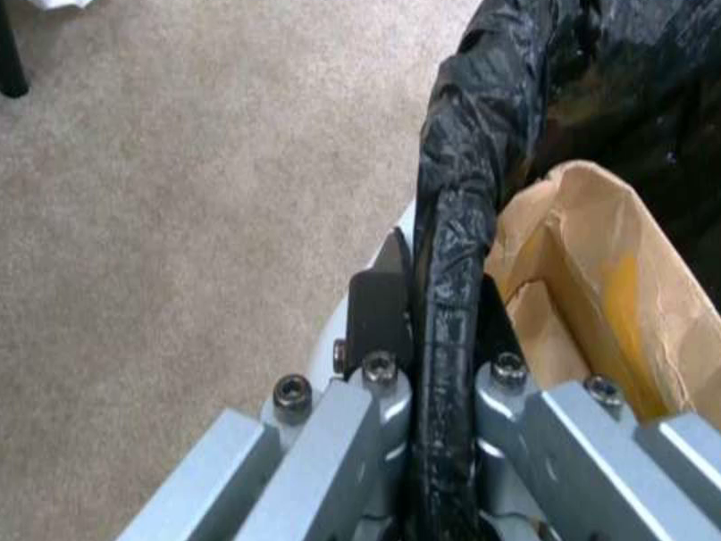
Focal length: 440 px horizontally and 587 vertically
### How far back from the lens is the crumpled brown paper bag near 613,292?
Estimated at 15 cm.

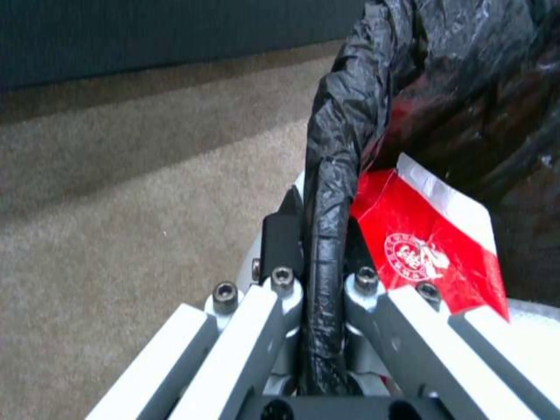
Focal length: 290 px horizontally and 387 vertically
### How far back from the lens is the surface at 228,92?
Estimated at 63 cm.

